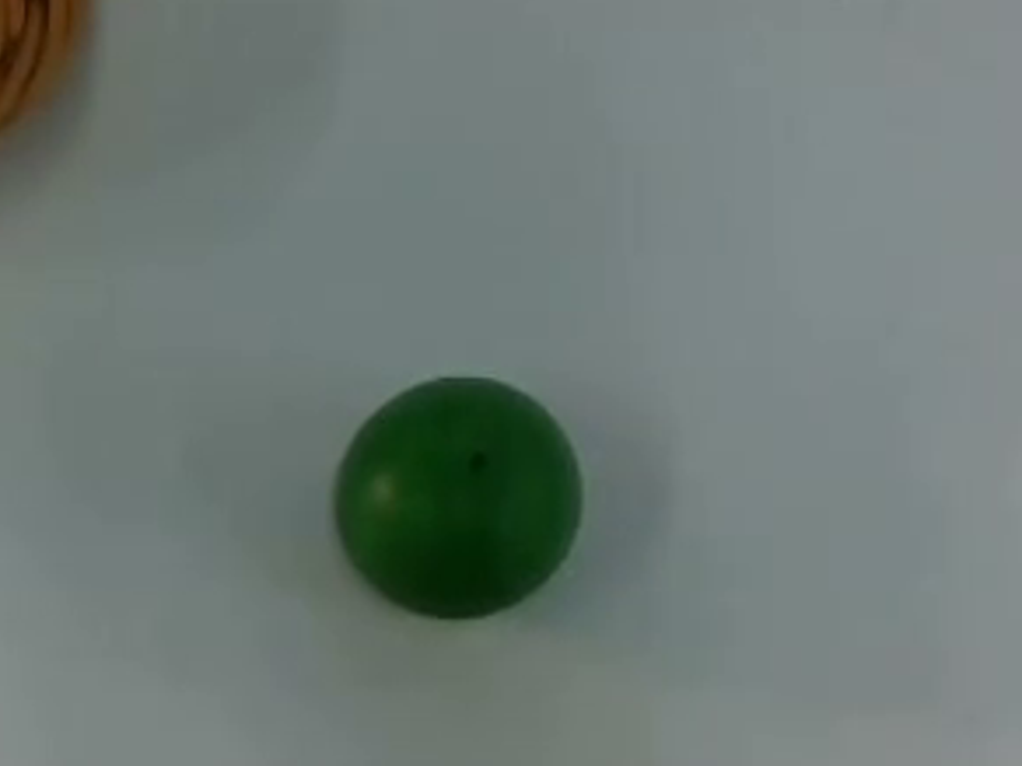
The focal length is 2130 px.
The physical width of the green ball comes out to 43mm.
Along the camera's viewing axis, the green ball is 374mm out.
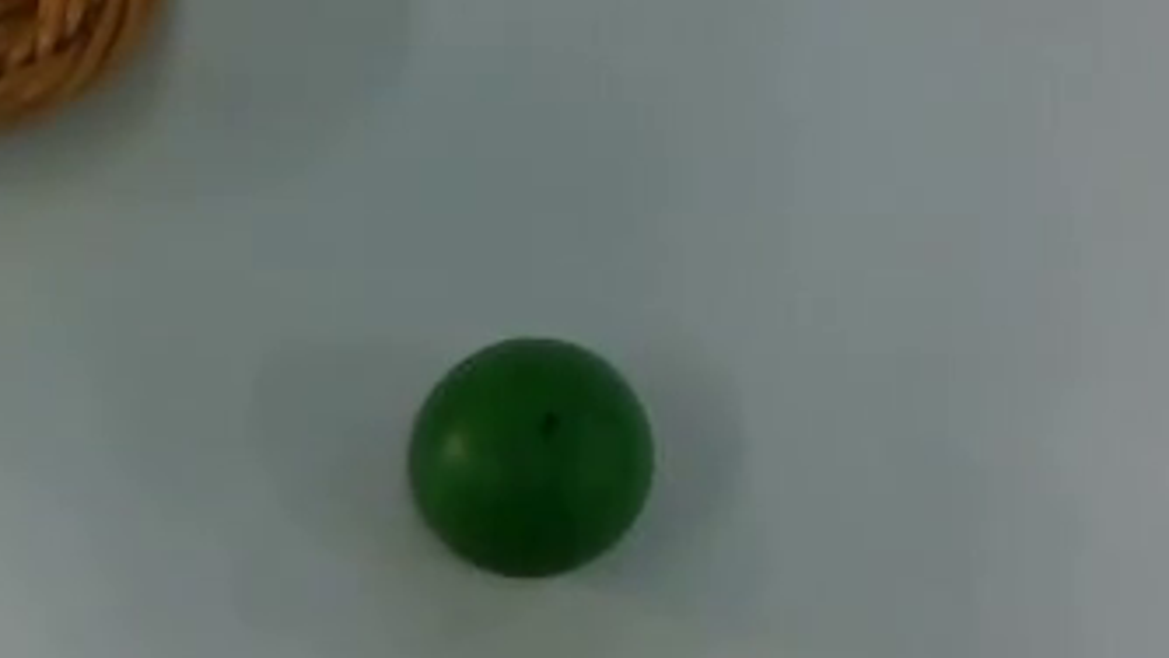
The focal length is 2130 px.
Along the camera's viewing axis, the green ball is 378mm out.
